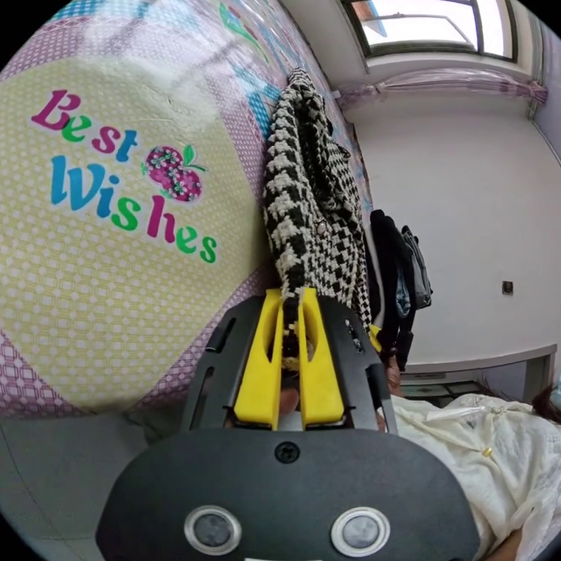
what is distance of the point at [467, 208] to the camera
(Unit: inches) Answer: About 40.7 in.
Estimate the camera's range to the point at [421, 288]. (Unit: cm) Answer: About 65.9 cm.
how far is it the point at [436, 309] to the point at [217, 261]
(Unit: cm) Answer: About 138.7 cm.
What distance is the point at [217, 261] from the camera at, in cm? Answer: About 12.1 cm.
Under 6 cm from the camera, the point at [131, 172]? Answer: No.
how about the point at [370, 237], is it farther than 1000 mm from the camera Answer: No.
